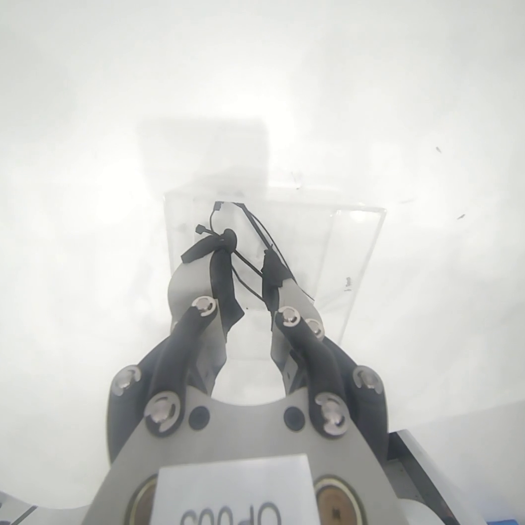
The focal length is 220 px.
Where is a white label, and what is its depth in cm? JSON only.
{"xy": [265, 491], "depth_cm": 4.7}
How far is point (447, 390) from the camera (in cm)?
21.3
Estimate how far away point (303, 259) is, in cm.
14.9
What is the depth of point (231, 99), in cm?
11.0
